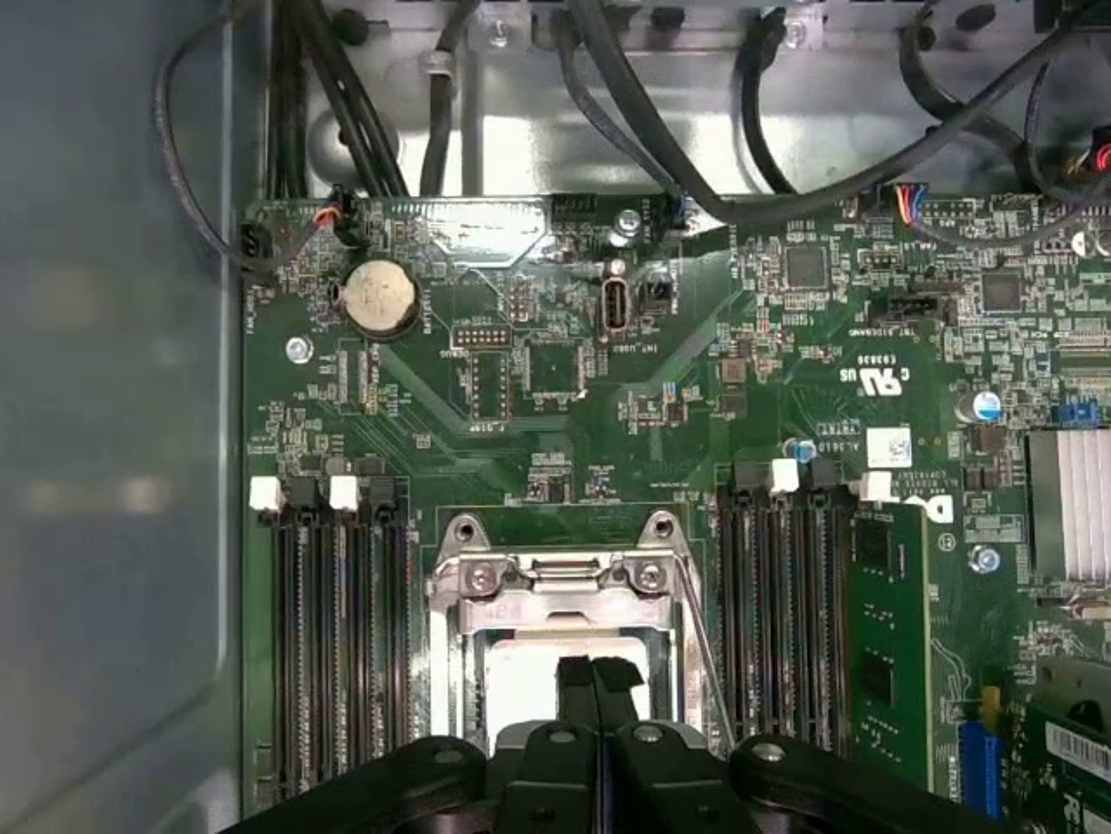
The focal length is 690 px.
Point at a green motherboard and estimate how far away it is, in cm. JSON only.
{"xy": [851, 407], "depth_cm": 19.8}
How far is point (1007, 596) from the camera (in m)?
0.196
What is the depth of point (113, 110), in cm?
14.0
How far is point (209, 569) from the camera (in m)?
0.179
